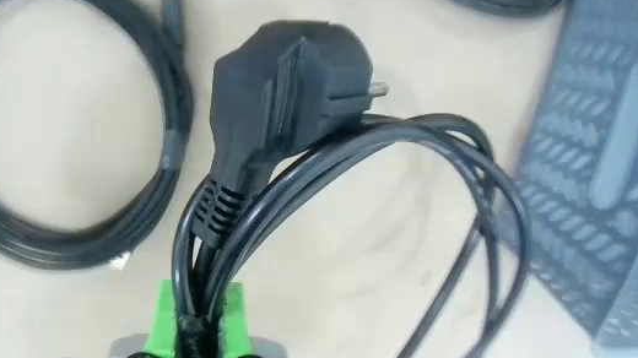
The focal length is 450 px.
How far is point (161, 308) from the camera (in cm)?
12.5
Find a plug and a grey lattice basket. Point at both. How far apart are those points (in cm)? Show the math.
Plug: pixel (292, 88), depth ≈ 10.4 cm
Grey lattice basket: pixel (591, 175), depth ≈ 20.4 cm
Gap in the image plane ≈ 17.1 cm
Depth gap = 20.4 - 10.4 = 10.0 cm
Straight-line distance = sqrt(gap in the image plane^2 + depth gap^2) = sqrt(17.1^2 + 10.0^2) = 19.8 cm
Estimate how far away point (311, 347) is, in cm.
30.1
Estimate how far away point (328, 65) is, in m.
0.102
